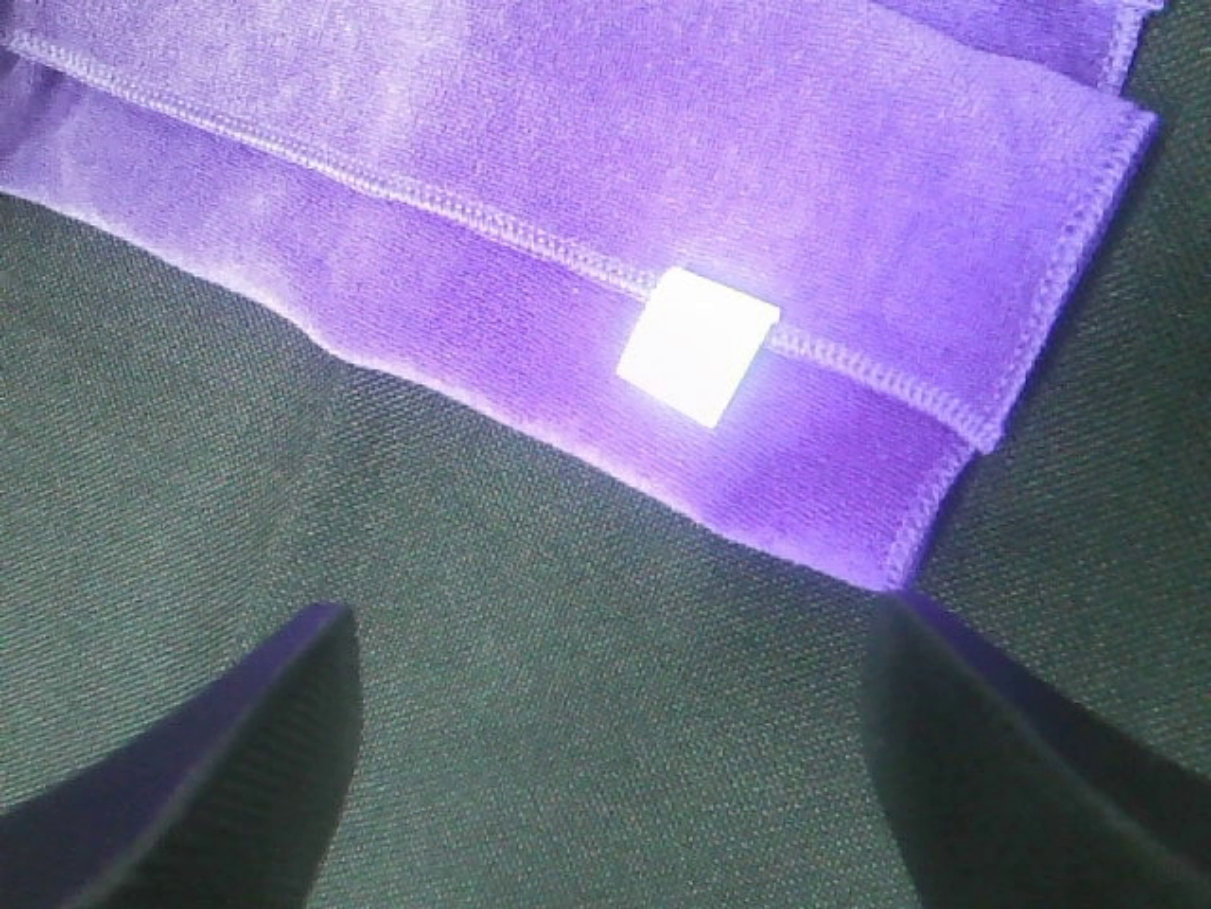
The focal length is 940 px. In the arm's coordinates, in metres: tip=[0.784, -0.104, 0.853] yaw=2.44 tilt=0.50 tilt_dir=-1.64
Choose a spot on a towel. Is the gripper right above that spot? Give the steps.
Towel: pixel (473, 247)
Spot straight below the gripper: (735, 569)
Error right in the picture ≈ -0.059 m
Error up in the picture ≈ 0.076 m
Picture right, in the arm's axes = (cos(yaw), sin(yaw)) = (cos(2.44), sin(2.44)) = (-0.764, 0.645)
Picture up, in the arm's axes = (-sin(yaw), cos(yaw)) = (-0.645, -0.764)
Move = error right · picture right + error up · picture up = -0.059 · (-0.764, 0.645) + 0.076 · (-0.645, -0.764) = (-0.004, -0.096) m
Target = tip + move = (0.784, -0.104) + (-0.004, -0.096) = (0.780, -0.200) m
Distance to move = √((-0.004)² + (-0.096)²) = 0.096 m
Lined up (within 0.02 m)? 0.096 ≥ 0.02, so no
